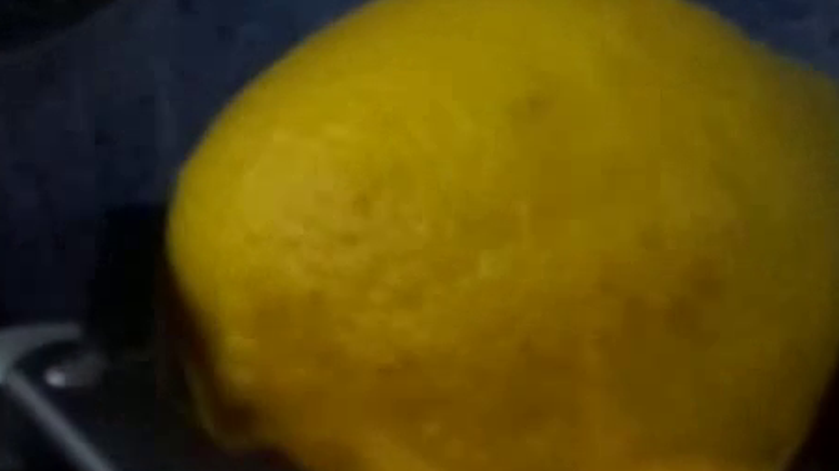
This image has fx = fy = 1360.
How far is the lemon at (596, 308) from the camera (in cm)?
13.9
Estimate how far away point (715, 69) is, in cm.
14.0
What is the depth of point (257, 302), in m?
0.132
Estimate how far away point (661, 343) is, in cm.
13.1
